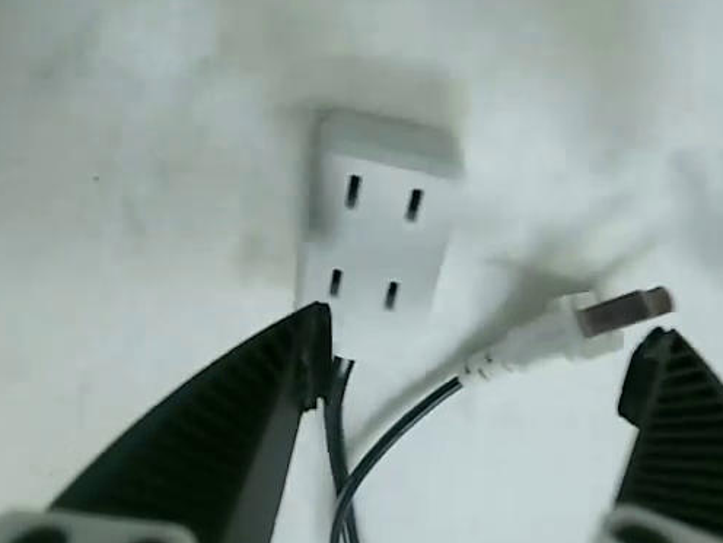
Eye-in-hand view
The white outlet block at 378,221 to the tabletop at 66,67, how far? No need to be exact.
around 8 cm
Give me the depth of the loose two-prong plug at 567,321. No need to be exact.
around 15 cm
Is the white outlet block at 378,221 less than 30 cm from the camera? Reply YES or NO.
YES
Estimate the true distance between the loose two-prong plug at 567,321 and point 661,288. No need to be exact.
around 2 cm
